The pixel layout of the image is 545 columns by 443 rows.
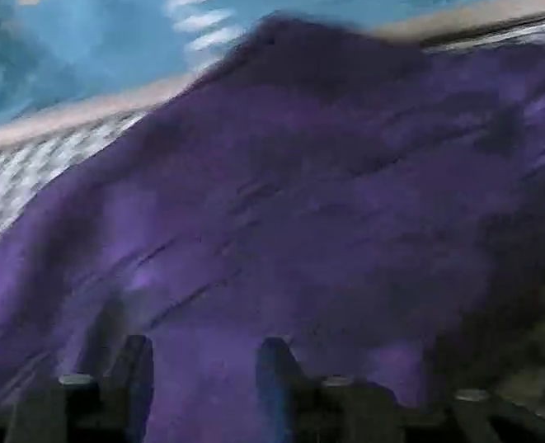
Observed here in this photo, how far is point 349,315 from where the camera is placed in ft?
0.652

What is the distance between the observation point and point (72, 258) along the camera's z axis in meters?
0.256

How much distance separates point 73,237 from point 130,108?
0.579ft

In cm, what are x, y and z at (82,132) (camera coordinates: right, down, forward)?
(-12.7, -6.0, 39.9)

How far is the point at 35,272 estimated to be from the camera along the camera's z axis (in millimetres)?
249

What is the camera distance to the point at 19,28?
417 millimetres

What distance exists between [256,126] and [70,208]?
0.093m

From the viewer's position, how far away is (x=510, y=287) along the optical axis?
20.4 cm

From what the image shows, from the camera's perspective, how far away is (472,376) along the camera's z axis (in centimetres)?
19.0

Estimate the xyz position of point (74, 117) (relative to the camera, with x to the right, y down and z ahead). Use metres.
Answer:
(-0.141, -0.074, 0.420)

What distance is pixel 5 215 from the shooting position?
34.4 cm

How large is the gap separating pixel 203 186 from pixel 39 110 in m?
0.239

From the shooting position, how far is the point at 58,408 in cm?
8.1

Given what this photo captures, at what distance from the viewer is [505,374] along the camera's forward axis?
7.89 inches

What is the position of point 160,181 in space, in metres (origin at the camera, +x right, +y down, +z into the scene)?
(-0.050, -0.018, 0.270)
